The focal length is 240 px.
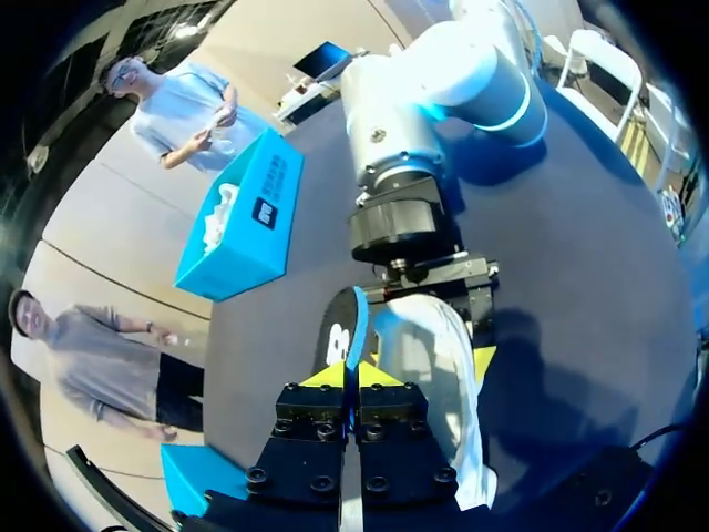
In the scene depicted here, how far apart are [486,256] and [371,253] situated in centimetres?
16.1

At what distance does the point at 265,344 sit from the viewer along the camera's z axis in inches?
15.35

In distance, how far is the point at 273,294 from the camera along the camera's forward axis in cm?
42.9

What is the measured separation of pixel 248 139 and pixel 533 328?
3.554 ft

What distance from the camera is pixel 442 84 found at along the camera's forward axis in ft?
0.469

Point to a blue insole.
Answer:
(355, 324)

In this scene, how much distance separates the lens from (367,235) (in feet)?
0.472

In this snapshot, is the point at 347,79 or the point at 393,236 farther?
the point at 347,79

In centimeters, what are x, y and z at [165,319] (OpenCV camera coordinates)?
(-127.1, 32.8, 119.3)

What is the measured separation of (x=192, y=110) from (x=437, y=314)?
1106 mm

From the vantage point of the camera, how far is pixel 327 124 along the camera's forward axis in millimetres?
613

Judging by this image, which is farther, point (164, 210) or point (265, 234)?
point (164, 210)

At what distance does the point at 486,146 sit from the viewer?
27.8 centimetres

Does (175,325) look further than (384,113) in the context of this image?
Yes

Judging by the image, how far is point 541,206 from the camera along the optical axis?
0.207 meters

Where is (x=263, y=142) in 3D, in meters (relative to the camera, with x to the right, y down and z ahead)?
(-0.210, -0.302, 0.461)

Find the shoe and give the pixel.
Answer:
(434, 367)

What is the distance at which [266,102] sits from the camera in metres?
1.924

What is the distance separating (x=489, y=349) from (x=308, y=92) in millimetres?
1701
